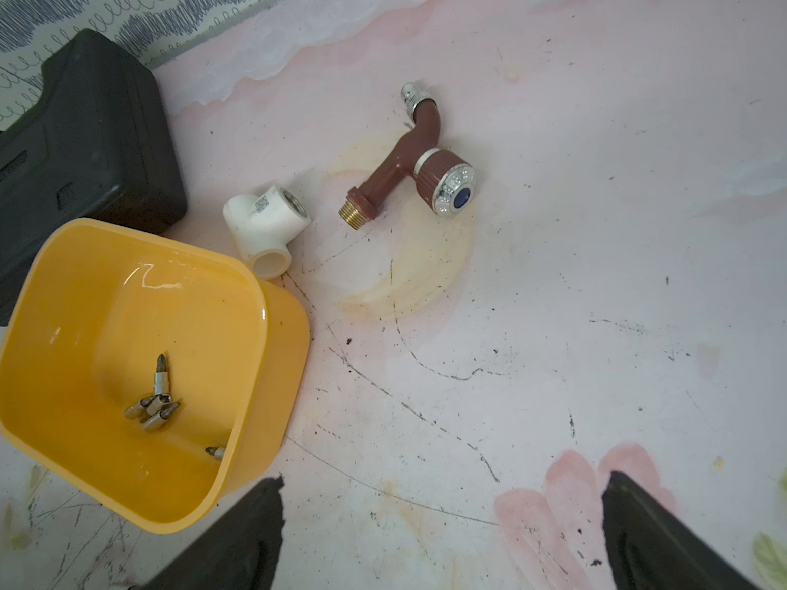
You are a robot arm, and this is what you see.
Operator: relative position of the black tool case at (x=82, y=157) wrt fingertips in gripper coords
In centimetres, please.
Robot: Left: 30.2 cm, up: 5.8 cm, forward: 24.0 cm
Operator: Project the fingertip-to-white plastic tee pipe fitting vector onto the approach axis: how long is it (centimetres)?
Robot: 19.5 cm
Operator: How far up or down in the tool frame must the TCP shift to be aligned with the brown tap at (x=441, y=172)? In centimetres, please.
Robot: Up: 5.6 cm
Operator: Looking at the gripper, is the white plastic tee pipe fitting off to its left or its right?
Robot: Left
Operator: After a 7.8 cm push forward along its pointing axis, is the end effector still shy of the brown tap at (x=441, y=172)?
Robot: Yes
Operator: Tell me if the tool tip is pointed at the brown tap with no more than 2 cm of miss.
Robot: No
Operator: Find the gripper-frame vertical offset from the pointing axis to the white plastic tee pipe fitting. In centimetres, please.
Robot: Up: 2.0 cm
